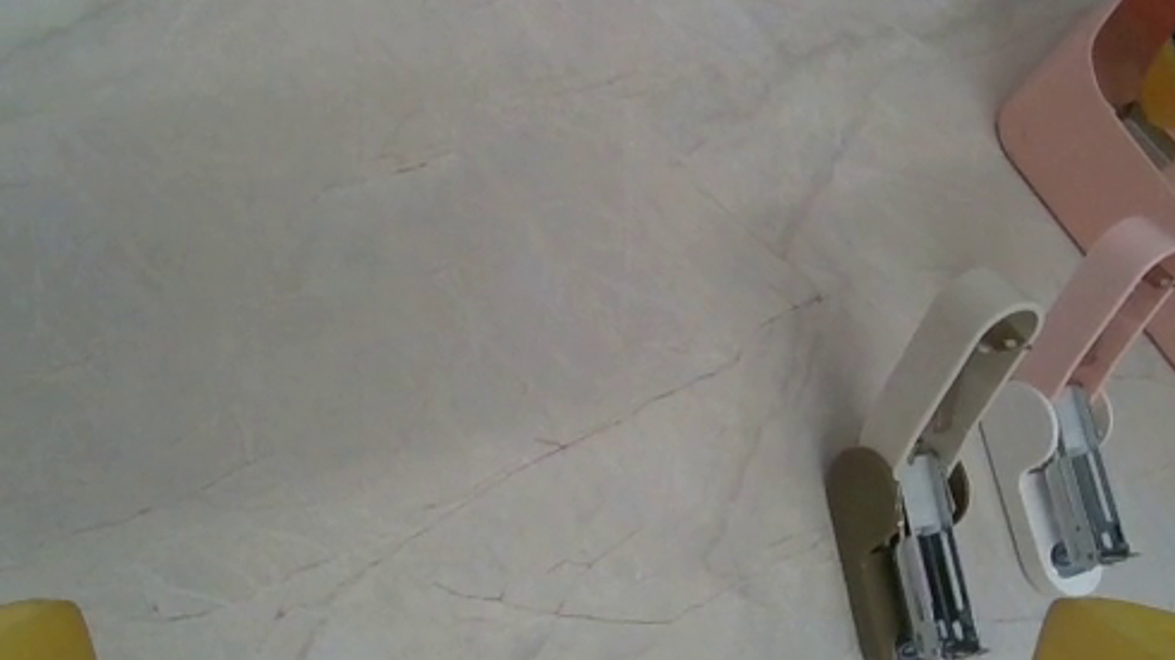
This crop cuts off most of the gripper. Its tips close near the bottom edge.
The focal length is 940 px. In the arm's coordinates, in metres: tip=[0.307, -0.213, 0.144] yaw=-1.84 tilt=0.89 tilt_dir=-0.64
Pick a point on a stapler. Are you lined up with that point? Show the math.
Stapler: at (896, 486)
Going straight down, the gripper lands at: (321, 650)
Gap right in the image ≈ 0.138 m
Gap up in the image ≈ 0.038 m
Image right, in the arm's axes = (cos(yaw), sin(yaw)) = (cos(-1.84), sin(-1.84)) = (-0.266, -0.964)
Image up, in the arm's axes = (-sin(yaw), cos(yaw)) = (0.964, -0.266)
Move = gap right × image right + gap up × image up = 0.138 × (-0.266, -0.964) + 0.038 × (0.964, -0.266) = (0.000, -0.143) m
Target = tip + move = (0.307, -0.213) + (0.000, -0.143) = (0.307, -0.356) m
Distance to move = √(0.000² + (-0.143)²) = 0.143 m
Lined up (within 0.02 m)? 0.143 ≥ 0.02, so no
